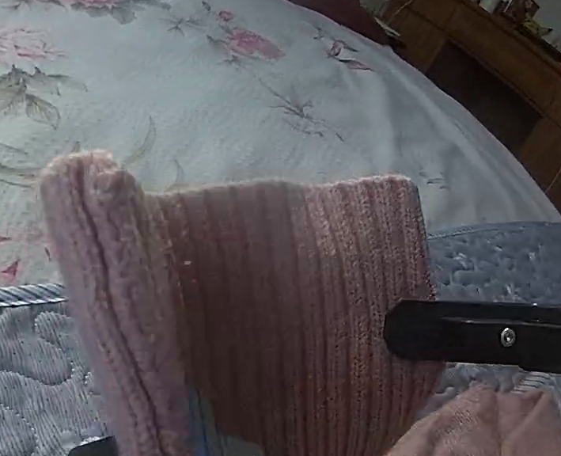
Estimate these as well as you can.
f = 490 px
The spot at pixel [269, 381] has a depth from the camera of 13 cm.
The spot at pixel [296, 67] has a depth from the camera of 60 cm.
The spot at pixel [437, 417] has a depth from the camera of 26 cm.
